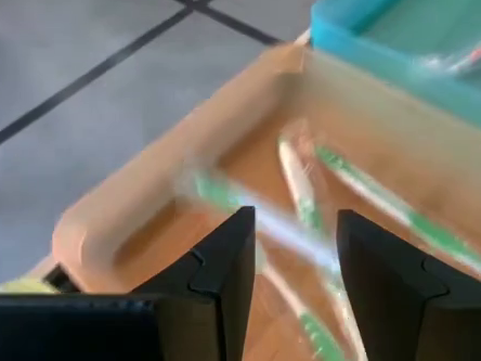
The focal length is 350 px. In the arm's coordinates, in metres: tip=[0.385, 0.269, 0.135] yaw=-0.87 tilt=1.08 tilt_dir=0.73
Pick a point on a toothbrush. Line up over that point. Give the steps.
Toothbrush: at (316, 335)
Spot straight below the gripper: (294, 333)
Error right in the image ≈ 0.012 m
Error up in the image ≈ -0.002 m
Image right, in the arm's axes = (cos(yaw), sin(yaw)) = (cos(-0.87), sin(-0.87)) = (0.645, -0.764)
Image up, in the arm's axes = (-sin(yaw), cos(yaw)) = (0.764, 0.645)
Move = error right × image right + error up × image up = 0.012 × (0.645, -0.764) + (-0.002) × (0.764, 0.645) = (0.006, -0.010) m
Target = tip + move = (0.385, 0.269) + (0.006, -0.010) = (0.391, 0.259) m
Distance to move = √(0.006² + (-0.010)²) = 0.012 m
Lined up to begin with (within 0.02 m)? 0.012 < 0.02, so yes
